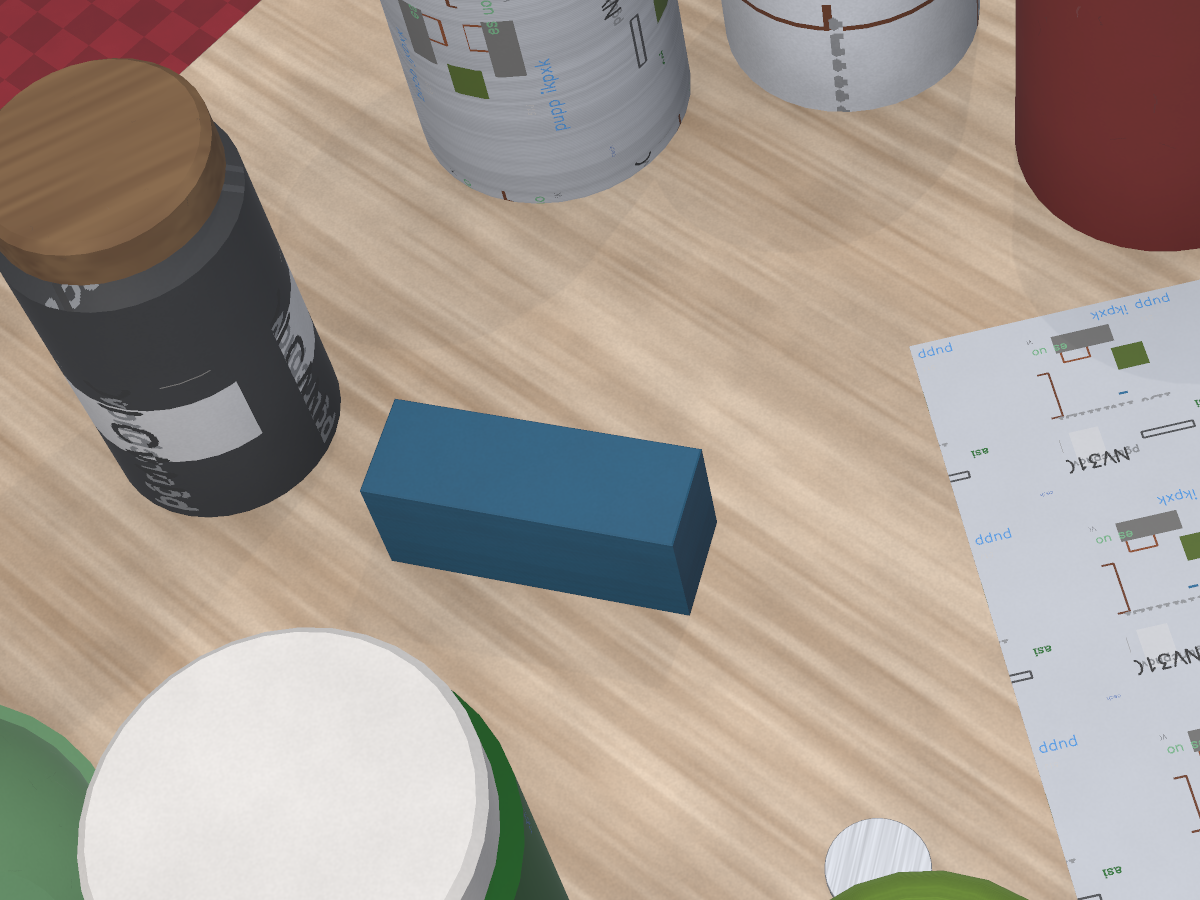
Given the coin at 873,853 and pixel 525,170, the farther one from the lens is pixel 525,170.
Relative to the camera, the block at 542,505 sits at a depth of 21.5 inches.
Subtracting the depth of pixel 471,863 from that of pixel 394,473 gives 5.6 inches.
